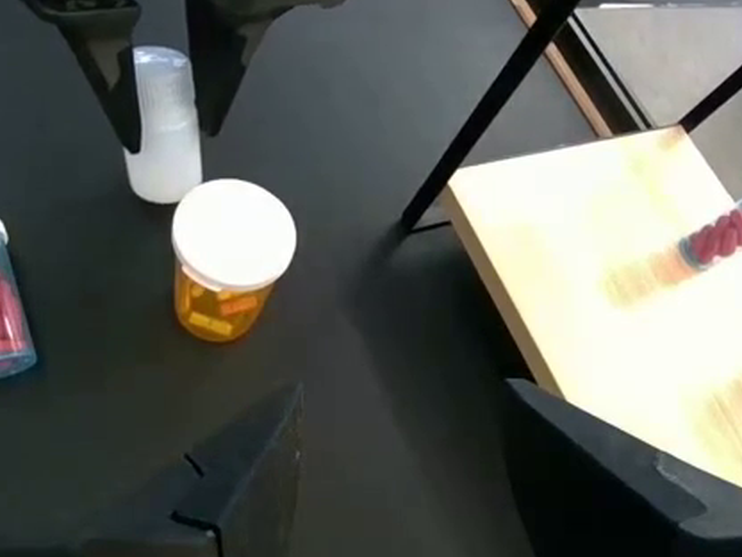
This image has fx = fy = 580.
The gripper backs away from the black post @ (x=532, y=45) by moving to the left.
The black post @ (x=532, y=45) is the target; the vertical direction the white cap @ (x=234, y=229) needs to travel in the image is up.
The white cap @ (x=234, y=229), compared to the black post @ (x=532, y=45), appears on the left side in the image.
